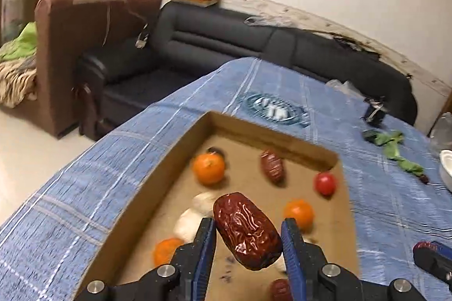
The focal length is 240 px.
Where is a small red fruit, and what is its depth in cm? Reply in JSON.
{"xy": [324, 183], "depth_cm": 30.1}
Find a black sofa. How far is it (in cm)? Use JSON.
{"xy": [211, 44], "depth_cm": 133.8}
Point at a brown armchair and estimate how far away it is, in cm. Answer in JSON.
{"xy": [66, 29], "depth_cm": 84.9}
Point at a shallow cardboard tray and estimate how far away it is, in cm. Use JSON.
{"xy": [172, 168], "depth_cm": 25.0}
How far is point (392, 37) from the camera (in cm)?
125.4
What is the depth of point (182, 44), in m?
1.35
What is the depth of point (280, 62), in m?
1.31
